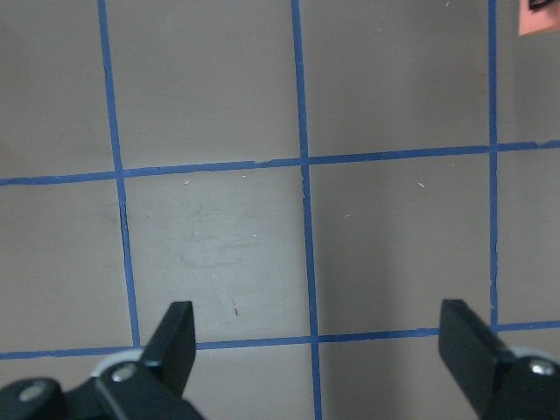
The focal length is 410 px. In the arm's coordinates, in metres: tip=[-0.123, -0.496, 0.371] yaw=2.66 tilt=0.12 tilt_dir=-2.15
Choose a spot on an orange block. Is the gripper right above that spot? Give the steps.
Orange block: at (547, 19)
Spot straight below the gripper: (299, 213)
Offset right in the image ≈ 0.218 m
Offset up in the image ≈ 0.185 m
Image right, in the arm's axes = (cos(yaw), sin(yaw)) = (cos(2.66), sin(2.66)) = (-0.886, 0.463)
Image up, in the arm's axes = (-sin(yaw), cos(yaw)) = (-0.463, -0.886)
Move = offset right × image right + offset up × image up = 0.218 × (-0.886, 0.463) + 0.185 × (-0.463, -0.886) = (-0.279, -0.063) m
Target = tip + move = (-0.123, -0.496) + (-0.279, -0.063) = (-0.402, -0.559) m
Length of the move = √((-0.279)² + (-0.063)²) = 0.286 m
Lined up (within 0.02 m)? 0.286 ≥ 0.02, so no
